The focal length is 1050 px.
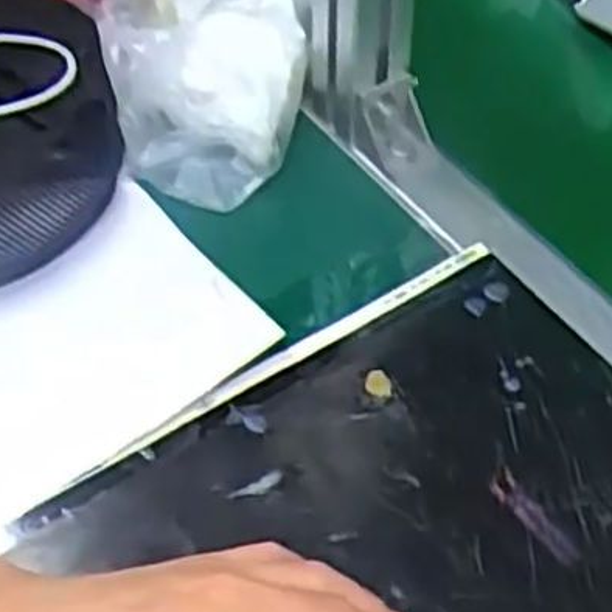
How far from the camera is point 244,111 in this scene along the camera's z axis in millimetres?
582

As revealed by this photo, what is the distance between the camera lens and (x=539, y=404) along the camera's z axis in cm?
48.4

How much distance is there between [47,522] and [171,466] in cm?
5.8

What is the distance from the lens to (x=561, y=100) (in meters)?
0.672

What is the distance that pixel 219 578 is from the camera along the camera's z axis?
38.3 cm

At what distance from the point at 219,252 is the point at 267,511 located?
0.171 m

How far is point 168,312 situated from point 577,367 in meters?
0.209

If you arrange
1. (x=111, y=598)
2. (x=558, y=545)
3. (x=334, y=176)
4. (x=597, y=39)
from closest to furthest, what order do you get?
(x=111, y=598) < (x=558, y=545) < (x=334, y=176) < (x=597, y=39)

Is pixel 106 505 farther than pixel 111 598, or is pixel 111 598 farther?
pixel 106 505

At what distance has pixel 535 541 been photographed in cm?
45.0

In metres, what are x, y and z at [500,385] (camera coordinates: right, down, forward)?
(0.092, 0.038, 0.492)

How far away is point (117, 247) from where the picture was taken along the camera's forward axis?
56.0 centimetres

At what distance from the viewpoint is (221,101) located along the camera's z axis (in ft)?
1.923

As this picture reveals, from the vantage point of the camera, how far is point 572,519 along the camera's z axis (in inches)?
17.83

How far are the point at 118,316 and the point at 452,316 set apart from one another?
0.174 metres

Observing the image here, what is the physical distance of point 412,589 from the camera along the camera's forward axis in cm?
43.4

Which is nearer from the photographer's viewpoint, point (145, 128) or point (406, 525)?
point (406, 525)

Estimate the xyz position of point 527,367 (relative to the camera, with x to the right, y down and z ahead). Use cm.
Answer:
(10.8, 3.0, 50.5)

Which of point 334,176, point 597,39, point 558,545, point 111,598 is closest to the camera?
point 111,598

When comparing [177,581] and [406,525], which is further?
[406,525]

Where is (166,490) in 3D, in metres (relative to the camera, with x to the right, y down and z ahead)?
(-0.062, 0.082, 0.469)

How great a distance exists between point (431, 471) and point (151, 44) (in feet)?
0.953

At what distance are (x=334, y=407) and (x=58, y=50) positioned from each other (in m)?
0.283
